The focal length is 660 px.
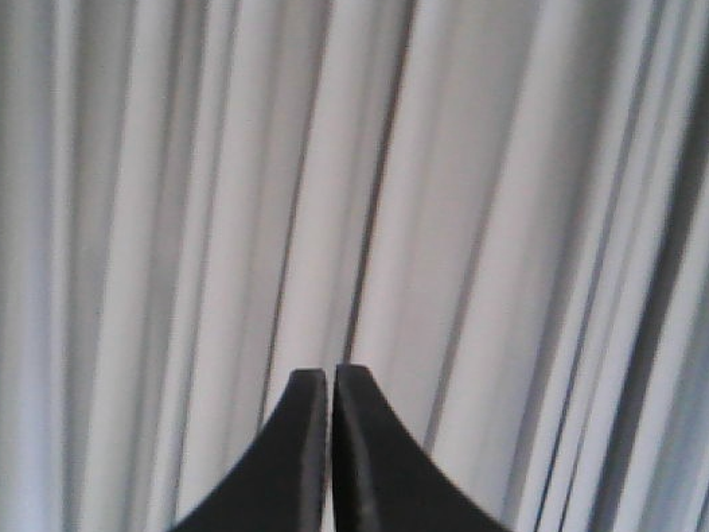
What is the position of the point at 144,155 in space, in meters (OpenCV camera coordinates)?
(-0.275, -0.145, 0.863)

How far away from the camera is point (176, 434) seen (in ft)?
3.13

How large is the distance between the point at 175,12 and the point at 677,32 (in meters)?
0.62

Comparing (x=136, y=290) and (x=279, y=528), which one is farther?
(x=136, y=290)

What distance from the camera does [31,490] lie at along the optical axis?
3.146 ft

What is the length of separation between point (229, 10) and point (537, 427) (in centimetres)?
69.8

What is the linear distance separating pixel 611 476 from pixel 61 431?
0.79 meters

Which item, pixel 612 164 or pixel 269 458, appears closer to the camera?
pixel 269 458

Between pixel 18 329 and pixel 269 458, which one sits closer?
pixel 269 458

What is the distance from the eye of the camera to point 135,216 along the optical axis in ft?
2.87

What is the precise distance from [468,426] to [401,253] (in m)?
0.27

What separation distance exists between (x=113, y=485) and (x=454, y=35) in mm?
790

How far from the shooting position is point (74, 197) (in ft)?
2.85

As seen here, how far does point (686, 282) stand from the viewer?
89.3 cm

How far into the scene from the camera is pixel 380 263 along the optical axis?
2.947 ft

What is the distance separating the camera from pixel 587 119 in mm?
899

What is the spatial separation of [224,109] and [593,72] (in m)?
0.48

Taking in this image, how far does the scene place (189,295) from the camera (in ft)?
2.95

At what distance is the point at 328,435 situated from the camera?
10.7 centimetres

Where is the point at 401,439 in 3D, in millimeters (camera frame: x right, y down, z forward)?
(6, 24, 91)

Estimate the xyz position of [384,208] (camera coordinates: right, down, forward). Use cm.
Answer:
(3.9, -7.7, 88.5)
